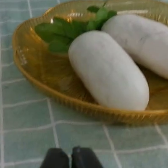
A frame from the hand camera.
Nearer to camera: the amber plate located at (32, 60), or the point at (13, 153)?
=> the point at (13, 153)
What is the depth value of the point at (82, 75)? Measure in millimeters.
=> about 365 mm
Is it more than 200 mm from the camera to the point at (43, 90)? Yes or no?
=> yes
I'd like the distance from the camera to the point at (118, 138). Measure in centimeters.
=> about 33.9 cm
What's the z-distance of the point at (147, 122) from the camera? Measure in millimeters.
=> about 347 mm
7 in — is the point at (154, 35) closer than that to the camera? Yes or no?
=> no
